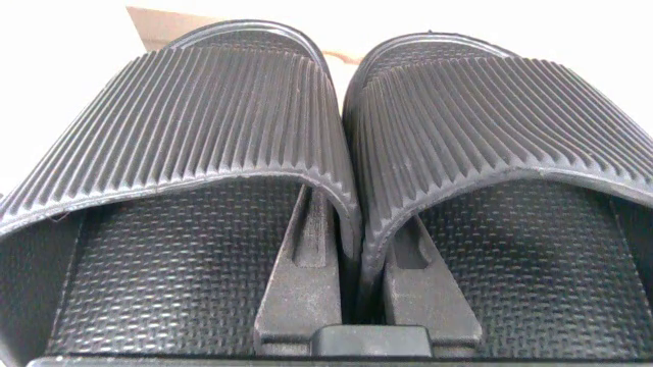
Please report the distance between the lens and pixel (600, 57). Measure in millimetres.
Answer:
457
